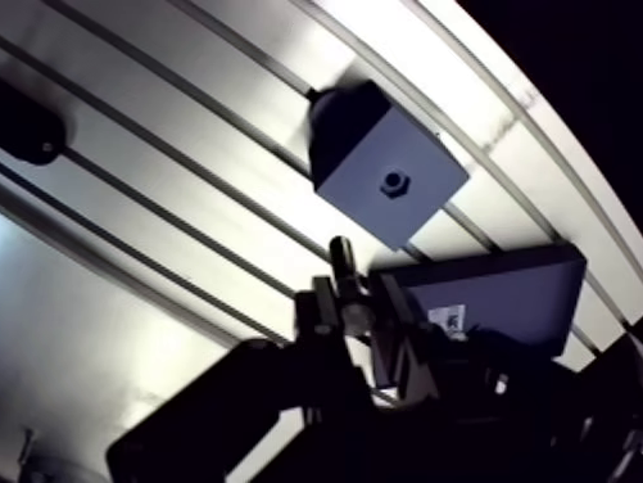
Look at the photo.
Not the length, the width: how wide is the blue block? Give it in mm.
roughly 76 mm

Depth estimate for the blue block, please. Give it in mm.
roughly 297 mm

